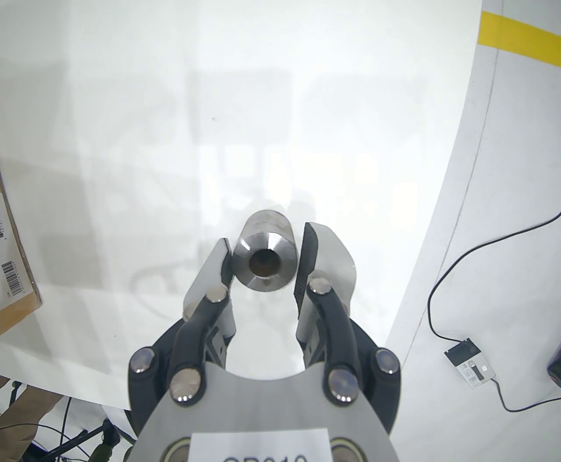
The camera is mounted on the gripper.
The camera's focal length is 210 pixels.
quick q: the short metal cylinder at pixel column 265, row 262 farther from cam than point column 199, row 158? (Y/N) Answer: N.
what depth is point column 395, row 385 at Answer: Around 6.6 cm.
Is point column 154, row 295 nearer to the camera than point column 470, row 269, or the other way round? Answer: Point column 154, row 295.
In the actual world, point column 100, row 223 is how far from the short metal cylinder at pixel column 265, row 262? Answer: Around 15.4 cm.
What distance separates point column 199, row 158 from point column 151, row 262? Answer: Around 10.0 cm.
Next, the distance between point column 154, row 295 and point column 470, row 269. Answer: Around 102.8 cm.
